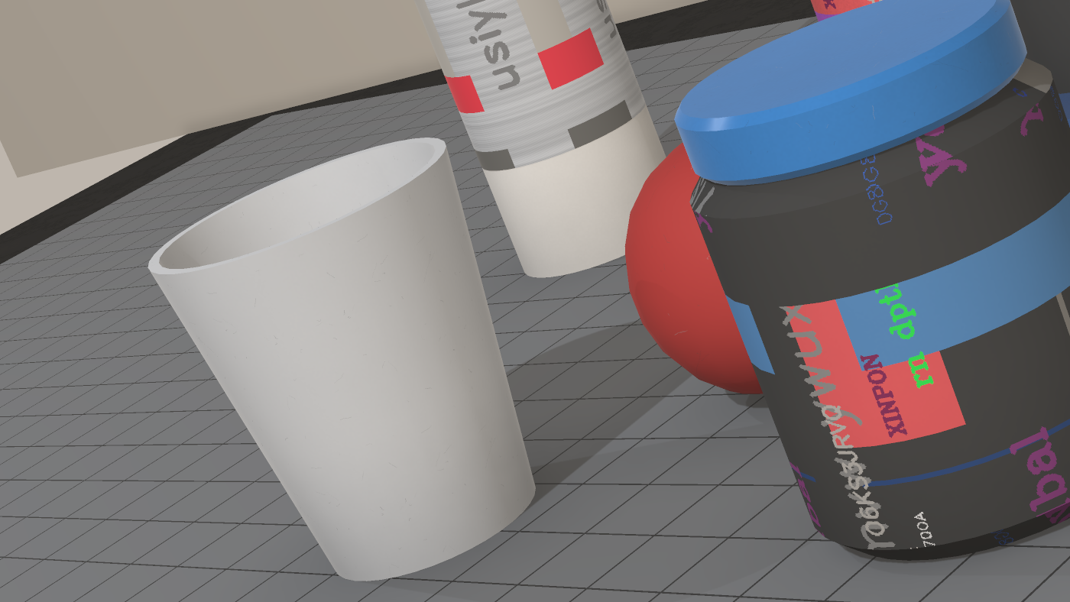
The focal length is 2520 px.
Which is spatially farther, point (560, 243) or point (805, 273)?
point (560, 243)

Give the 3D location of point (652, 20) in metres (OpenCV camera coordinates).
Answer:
(0.231, -0.554, 4.971)

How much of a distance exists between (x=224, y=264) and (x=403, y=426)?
60 mm

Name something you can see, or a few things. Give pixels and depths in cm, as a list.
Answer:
- cup (361,354): 61.2 cm

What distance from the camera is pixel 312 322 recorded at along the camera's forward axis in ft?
1.992

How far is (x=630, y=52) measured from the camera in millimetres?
1172

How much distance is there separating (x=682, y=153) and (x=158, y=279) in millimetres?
135

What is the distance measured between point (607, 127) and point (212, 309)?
0.823 ft

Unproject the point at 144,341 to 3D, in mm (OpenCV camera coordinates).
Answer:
(-154, 16, 994)

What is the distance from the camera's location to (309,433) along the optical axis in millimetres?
622

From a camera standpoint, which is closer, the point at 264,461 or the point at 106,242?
the point at 264,461

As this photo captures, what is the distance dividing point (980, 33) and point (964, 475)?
89mm

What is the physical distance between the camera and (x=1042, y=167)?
504mm

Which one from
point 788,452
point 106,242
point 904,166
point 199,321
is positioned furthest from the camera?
point 106,242

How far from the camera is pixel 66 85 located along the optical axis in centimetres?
601.0

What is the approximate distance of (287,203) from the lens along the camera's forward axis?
67.5cm

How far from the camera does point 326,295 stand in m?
0.605

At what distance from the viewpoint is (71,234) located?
1284 millimetres
